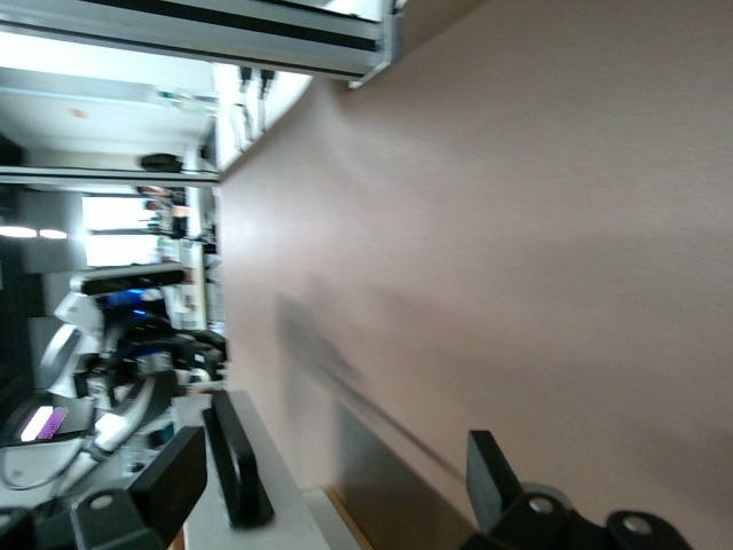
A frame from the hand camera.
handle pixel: (x=234, y=470)
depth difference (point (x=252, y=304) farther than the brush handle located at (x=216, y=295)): not found
